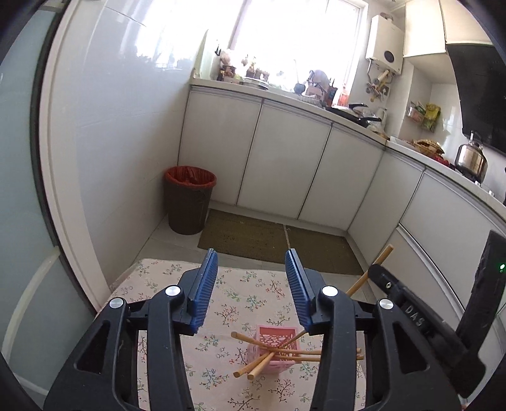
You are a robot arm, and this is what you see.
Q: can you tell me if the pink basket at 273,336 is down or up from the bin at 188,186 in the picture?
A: down
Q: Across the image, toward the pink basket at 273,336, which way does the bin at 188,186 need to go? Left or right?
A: right
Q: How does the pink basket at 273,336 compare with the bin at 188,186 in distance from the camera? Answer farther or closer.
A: closer
